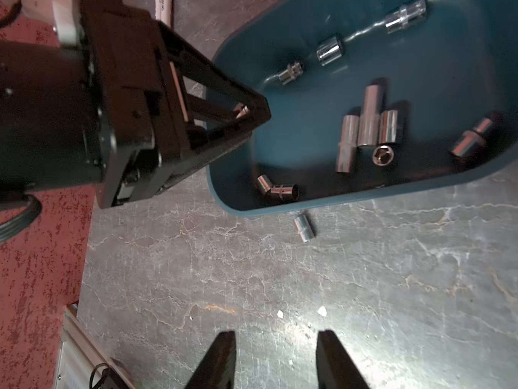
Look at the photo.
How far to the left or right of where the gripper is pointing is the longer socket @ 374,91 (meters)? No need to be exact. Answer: right: 0.08 meters
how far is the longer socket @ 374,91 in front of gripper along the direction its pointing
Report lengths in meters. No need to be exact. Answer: approximately 0.17 meters
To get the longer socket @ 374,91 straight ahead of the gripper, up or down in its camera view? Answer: up
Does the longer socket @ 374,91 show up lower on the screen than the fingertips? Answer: no
